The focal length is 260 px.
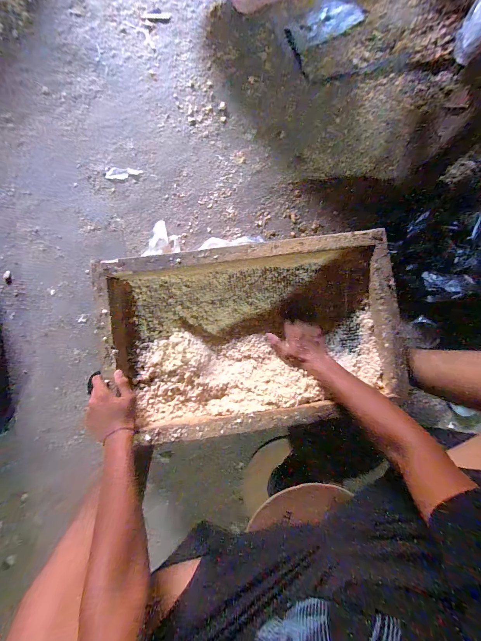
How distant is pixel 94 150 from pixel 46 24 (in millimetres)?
424

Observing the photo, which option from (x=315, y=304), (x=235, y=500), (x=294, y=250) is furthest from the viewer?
(x=235, y=500)

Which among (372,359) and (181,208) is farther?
(181,208)

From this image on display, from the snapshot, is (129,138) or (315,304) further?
(129,138)

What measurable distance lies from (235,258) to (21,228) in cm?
74.4

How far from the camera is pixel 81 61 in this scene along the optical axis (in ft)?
2.78

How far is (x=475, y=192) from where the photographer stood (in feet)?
2.11

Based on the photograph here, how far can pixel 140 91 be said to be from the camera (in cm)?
84.6

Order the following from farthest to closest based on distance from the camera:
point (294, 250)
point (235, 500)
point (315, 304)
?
point (235, 500) > point (315, 304) > point (294, 250)

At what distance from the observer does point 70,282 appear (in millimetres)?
826

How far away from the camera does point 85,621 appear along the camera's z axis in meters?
0.27

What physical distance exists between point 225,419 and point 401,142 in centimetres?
90.0

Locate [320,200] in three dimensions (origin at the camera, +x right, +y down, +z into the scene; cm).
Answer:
(24.7, -37.3, 82.0)

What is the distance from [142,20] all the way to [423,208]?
3.463ft

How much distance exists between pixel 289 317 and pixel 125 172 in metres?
0.70

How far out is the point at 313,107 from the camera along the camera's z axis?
823 mm

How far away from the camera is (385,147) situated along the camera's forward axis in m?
0.78

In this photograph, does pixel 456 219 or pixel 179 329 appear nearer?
pixel 179 329

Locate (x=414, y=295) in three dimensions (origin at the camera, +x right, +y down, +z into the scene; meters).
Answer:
(0.495, -0.070, 0.753)

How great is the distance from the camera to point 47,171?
33.17 inches

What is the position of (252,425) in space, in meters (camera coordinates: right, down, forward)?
(0.024, 0.211, 0.528)

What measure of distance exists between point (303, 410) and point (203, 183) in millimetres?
728

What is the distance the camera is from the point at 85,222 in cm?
82.3
